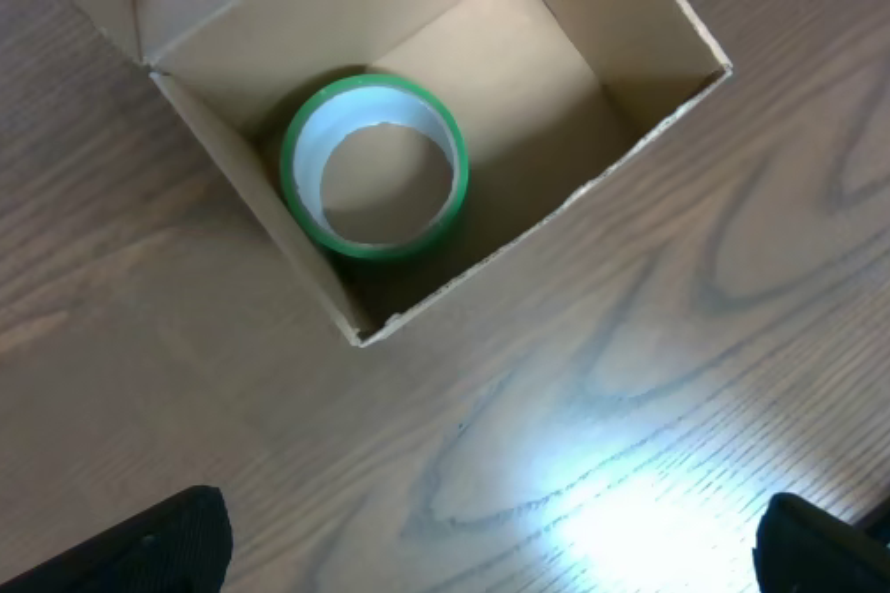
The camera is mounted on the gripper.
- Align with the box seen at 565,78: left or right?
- Right.
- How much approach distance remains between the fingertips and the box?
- 28.6 centimeters.
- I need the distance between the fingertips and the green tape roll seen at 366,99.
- 24.5 centimeters.
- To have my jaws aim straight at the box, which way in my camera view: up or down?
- Up.
